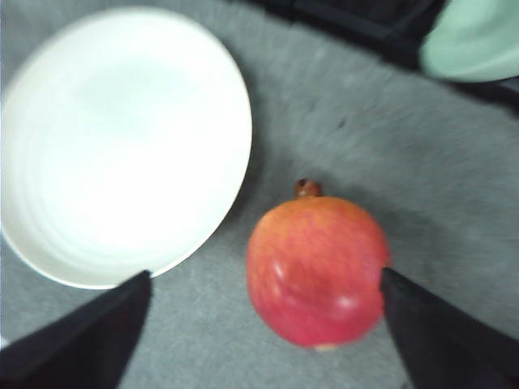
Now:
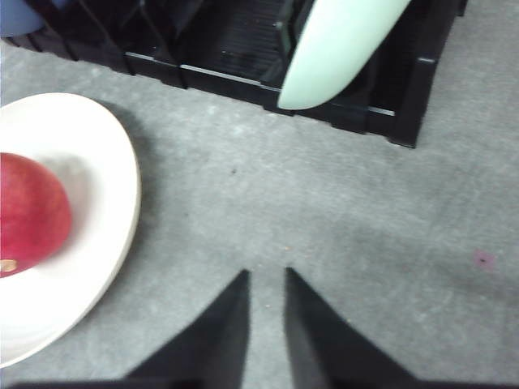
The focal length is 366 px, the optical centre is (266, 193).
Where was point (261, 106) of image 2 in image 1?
[379, 56]
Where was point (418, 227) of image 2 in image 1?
out of view
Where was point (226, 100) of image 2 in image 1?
[338, 45]
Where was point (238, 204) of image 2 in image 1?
[344, 159]
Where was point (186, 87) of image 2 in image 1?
[292, 22]
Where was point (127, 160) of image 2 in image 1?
[237, 100]
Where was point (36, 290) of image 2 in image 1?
[137, 216]
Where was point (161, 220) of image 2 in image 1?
[264, 164]
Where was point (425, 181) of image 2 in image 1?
out of view
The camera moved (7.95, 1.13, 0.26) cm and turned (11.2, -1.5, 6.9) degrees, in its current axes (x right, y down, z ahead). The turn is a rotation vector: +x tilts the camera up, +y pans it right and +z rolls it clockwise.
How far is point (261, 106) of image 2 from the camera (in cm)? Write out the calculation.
Match in image 1: (379, 56)
Lens distortion: small
Corrected for the turn = (379, 56) rotated by (-11.2, 1.5, -6.9) degrees = (371, 120)
Disparity in x = 371 - 261 = 110 px
Pixels from centre = 371 - 266 = 105 px
Depth = (focal length * move right - pixels from centre * move ahead) / disparity = (366 * 7.95 - 105 * 0.26) / 110 = (2909.7 - 27.3) / 110 = 2882.4 / 110 = 26.2 cm
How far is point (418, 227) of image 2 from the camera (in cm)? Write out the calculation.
Match in image 1: out of view, so can't triangulate
Depth: about 21.5 cm
